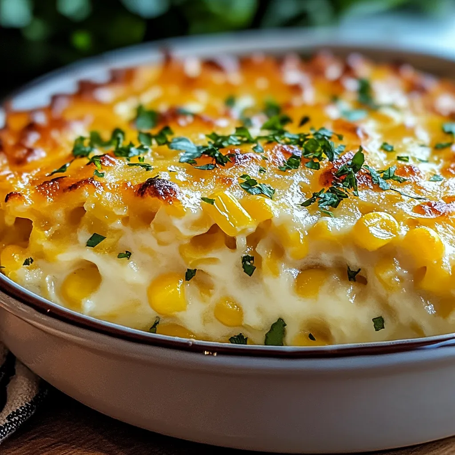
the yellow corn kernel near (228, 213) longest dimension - 0.012 metres
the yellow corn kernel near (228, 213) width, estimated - 0.008 metres
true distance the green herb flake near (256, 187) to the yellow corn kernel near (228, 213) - 0.014 metres
